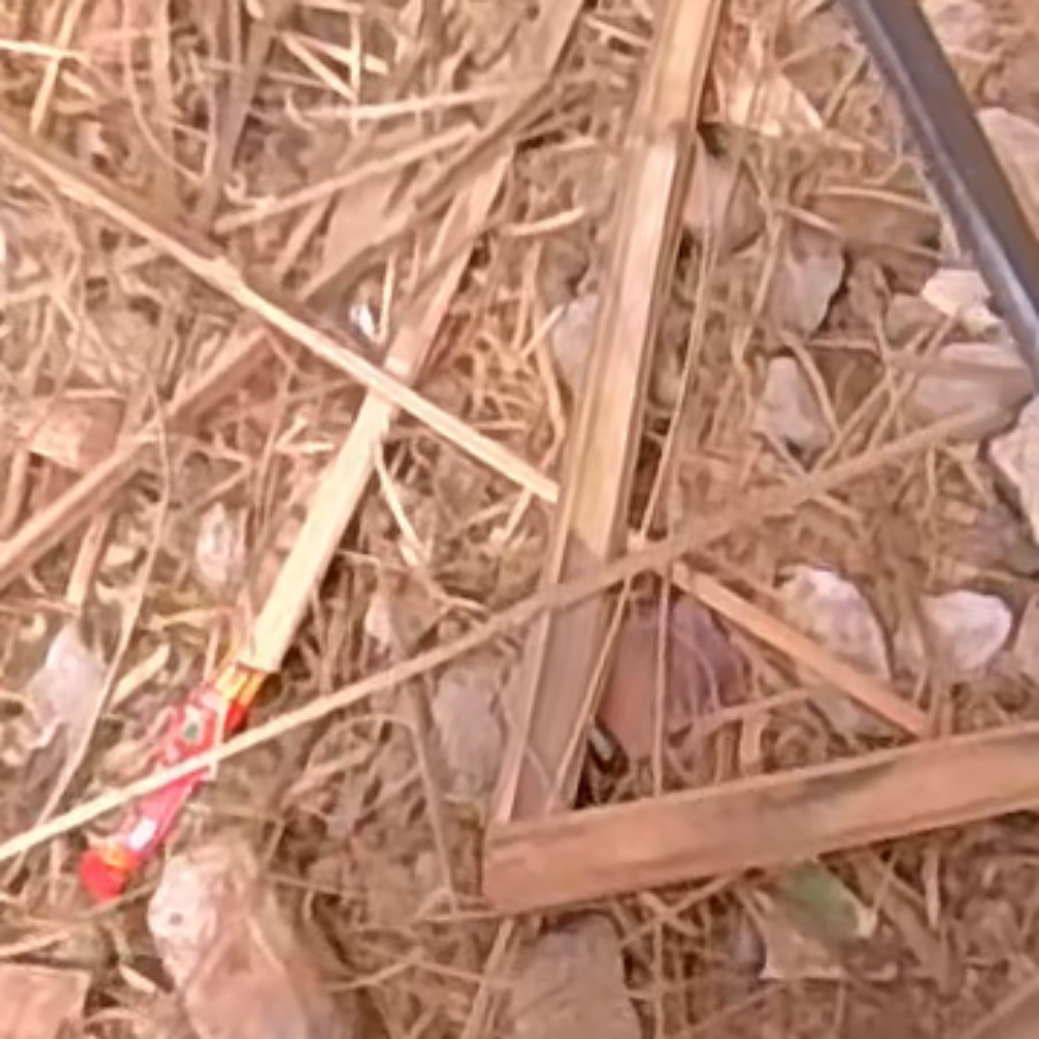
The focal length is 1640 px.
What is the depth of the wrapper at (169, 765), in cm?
68.3
